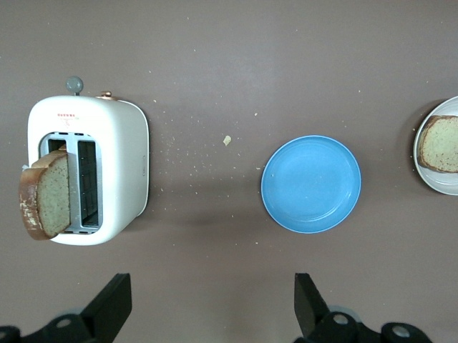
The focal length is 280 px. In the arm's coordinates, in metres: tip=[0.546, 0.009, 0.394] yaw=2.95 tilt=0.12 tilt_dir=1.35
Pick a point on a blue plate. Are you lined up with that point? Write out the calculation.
Blue plate: at (310, 182)
Spot straight below the gripper: (226, 163)
Offset right in the picture ~ 0.170 m
Offset up in the picture ~ -0.041 m
Picture right, in the arm's axes = (cos(yaw), sin(yaw)) = (cos(2.95), sin(2.95)) = (-0.982, 0.190)
Picture up, in the arm's axes = (-sin(yaw), cos(yaw)) = (-0.190, -0.982)
Move = offset right * picture right + offset up * picture up = 0.170 * (-0.982, 0.190) + (-0.041) * (-0.190, -0.982) = (-0.159, 0.073) m
Target = tip + move = (0.546, 0.009) + (-0.159, 0.073) = (0.387, 0.082) m
Length of the move = sqrt((-0.159)**2 + 0.073**2) = 0.175 m
Lined up (within 0.02 m)? 0.175 >= 0.02, so no
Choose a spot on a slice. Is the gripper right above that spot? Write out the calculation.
Slice: at (44, 187)
Spot straight below the gripper: (226, 163)
Offset right in the picture ~ -0.223 m
Offset up in the picture ~ 0.013 m, after correcting for the viewing angle (in raw pixels, the point is below the landing spot)
Picture right, in the arm's axes = (cos(yaw), sin(yaw)) = (cos(2.95), sin(2.95)) = (-0.982, 0.190)
Picture up, in the arm's axes = (-sin(yaw), cos(yaw)) = (-0.190, -0.982)
Move = offset right * picture right + offset up * picture up = -0.223 * (-0.982, 0.190) + 0.013 * (-0.190, -0.982) = (0.217, -0.055) m
Target = tip + move = (0.546, 0.009) + (0.217, -0.055) = (0.763, -0.046) m
Length of the move = sqrt(0.217**2 + (-0.055)**2) = 0.224 m
Lined up (within 0.02 m)? 0.224 >= 0.02, so no
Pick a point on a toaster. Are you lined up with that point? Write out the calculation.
Toaster: at (102, 128)
Spot straight below the gripper: (226, 163)
Offset right in the picture ~ -0.168 m
Offset up in the picture ~ 0.080 m
Picture right, in the arm's axes = (cos(yaw), sin(yaw)) = (cos(2.95), sin(2.95)) = (-0.982, 0.190)
Picture up, in the arm's axes = (-sin(yaw), cos(yaw)) = (-0.190, -0.982)
Move = offset right * picture right + offset up * picture up = -0.168 * (-0.982, 0.190) + 0.080 * (-0.190, -0.982) = (0.150, -0.110) m
Target = tip + move = (0.546, 0.009) + (0.150, -0.110) = (0.696, -0.101) m
Length of the move = sqrt(0.150**2 + (-0.110)**2) = 0.186 m
Lined up (within 0.02 m)? 0.186 >= 0.02, so no
